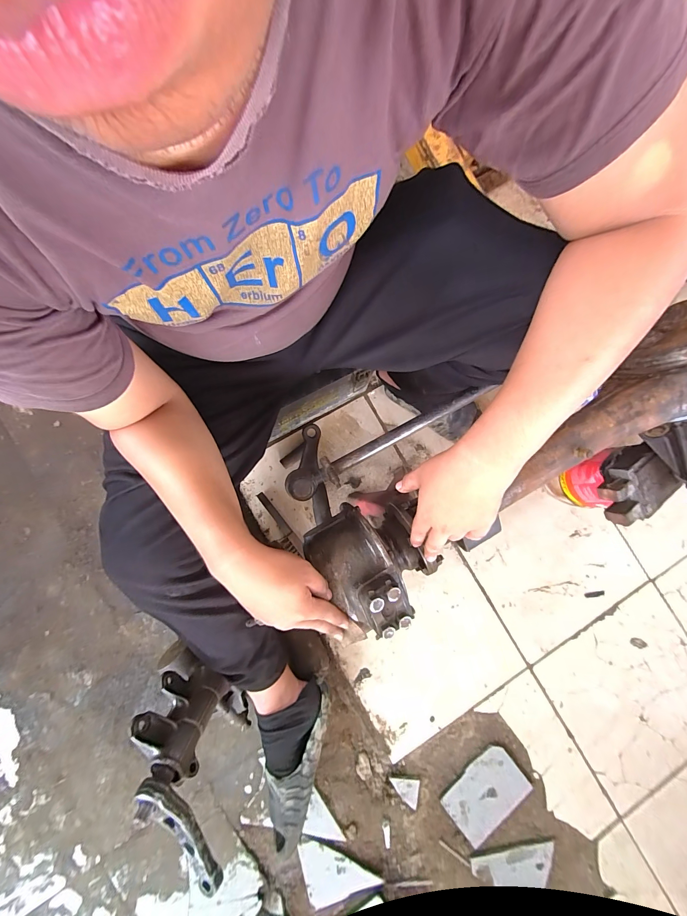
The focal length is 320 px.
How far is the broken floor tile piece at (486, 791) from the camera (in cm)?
73.5
